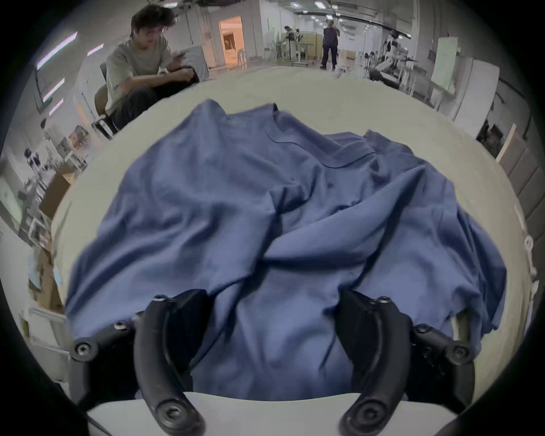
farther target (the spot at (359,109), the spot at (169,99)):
the spot at (169,99)
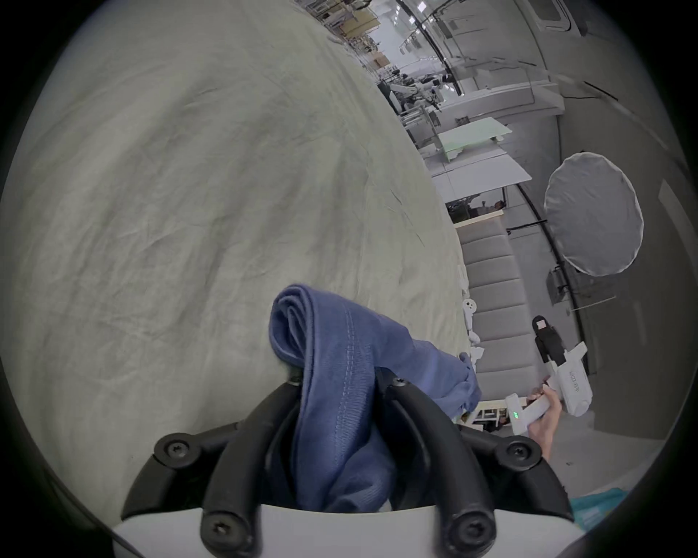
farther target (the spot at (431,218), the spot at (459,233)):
the spot at (459,233)
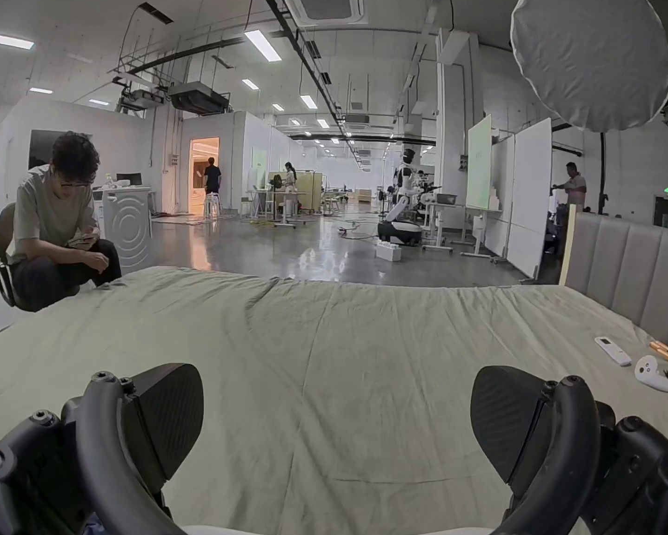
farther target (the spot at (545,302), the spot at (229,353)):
the spot at (545,302)
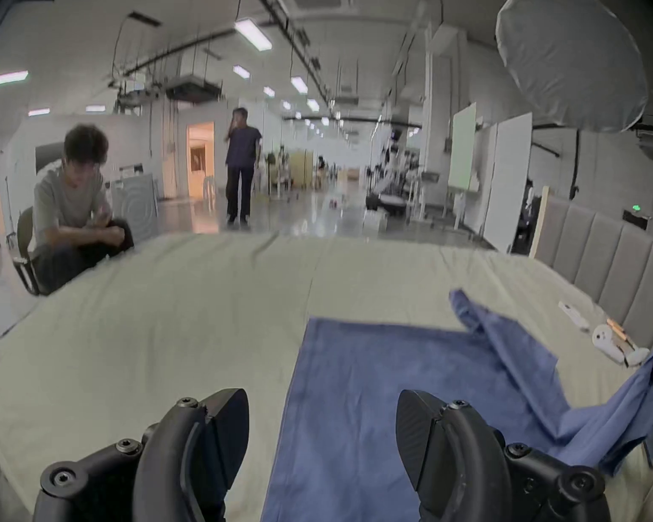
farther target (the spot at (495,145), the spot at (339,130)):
the spot at (339,130)
